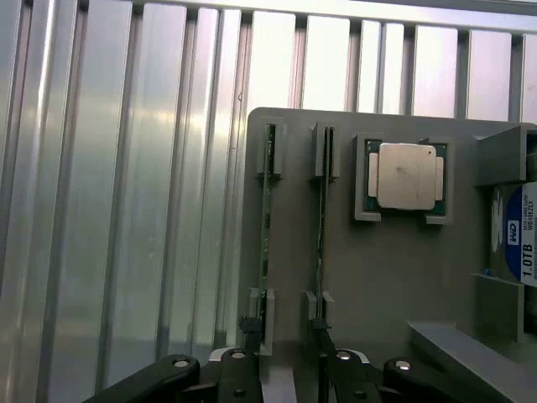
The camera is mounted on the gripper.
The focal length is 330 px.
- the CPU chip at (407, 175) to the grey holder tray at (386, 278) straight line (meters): 0.070
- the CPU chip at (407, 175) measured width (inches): 1.9
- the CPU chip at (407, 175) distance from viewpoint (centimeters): 21.3
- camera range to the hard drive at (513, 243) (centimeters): 19.9
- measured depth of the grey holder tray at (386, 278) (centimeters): 22.3
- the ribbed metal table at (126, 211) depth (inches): 9.0
